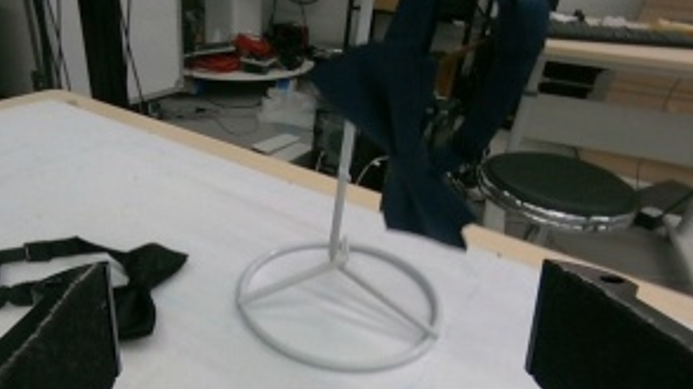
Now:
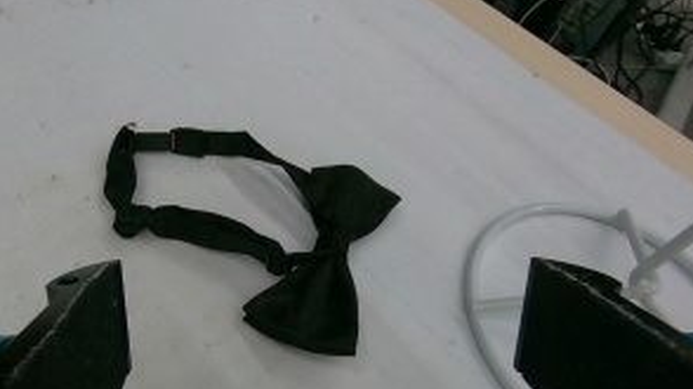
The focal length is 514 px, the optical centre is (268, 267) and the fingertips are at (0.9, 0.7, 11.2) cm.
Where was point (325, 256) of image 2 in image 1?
[130, 287]
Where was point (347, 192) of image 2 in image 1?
[151, 254]
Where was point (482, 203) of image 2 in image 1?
[251, 252]
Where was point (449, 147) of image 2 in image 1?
[228, 227]
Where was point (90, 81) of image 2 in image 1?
out of view
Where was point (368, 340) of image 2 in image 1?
[168, 334]
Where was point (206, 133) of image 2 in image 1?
[49, 242]
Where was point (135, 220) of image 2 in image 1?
out of view
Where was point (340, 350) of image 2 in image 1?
[140, 331]
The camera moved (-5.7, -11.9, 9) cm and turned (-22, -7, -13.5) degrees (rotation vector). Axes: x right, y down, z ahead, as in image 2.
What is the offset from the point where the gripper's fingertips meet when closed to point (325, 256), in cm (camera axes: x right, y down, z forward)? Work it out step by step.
Same point in image 1: (130, 287)
Lens distortion: small
With the camera's turn undone = (130, 287) rotated by (22, 7, 13.5) degrees = (212, 58)
Disparity in y = 58 - 256 = -198 px
Pixels from centre = 58 - 267 = -209 px
Depth = (focal length * move down - pixels from centre * move ahead) / disparity = (514 * (-11.9) - (-209) * 9) / (-198) = (-6116.6 - (-1881)) / (-198) = -4235.6 / (-198) = 21.4 cm
Right of the camera = (x - centre x) * depth / focal length = (325 - 268) * 21.4 / 514 = 2.4 cm
Down from the camera = (y - centre y) * depth / focal length = (256 - 267) * 21.4 / 514 = -0.5 cm
From the fingertips = (right, down, depth) - fingertips = (2.4, -0.5, 21.4) - (0.9, 0.7, 11.2) = (1.5, -1.2, 10.2) cm
Would closing now pinch that exact spot? no
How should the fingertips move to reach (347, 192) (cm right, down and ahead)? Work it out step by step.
Same point in image 1: (151, 254)
Lens distortion: small
With the camera's turn undone = (151, 254) rotated by (22, 7, 13.5) degrees = (239, 25)
Disparity in y = 25 - 192 = -167 px
Pixels from centre = 25 - 267 = -242 px
Depth = (focal length * move down - pixels from centre * move ahead) / disparity = (514 * (-11.9) - (-242) * 9) / (-167) = (-6116.6 - (-2178)) / (-167) = -3938.6 / (-167) = 23.6 cm
Right of the camera = (x - centre x) * depth / focal length = (347 - 268) * 23.6 / 514 = 3.6 cm
Down from the camera = (y - centre y) * depth / focal length = (192 - 267) * 23.6 / 514 = -3.4 cm
From the fingertips = (right, down, depth) - fingertips = (3.6, -3.4, 23.6) - (0.9, 0.7, 11.2) = (2.7, -4.1, 12.4) cm
Would closing now pinch that exact spot? no
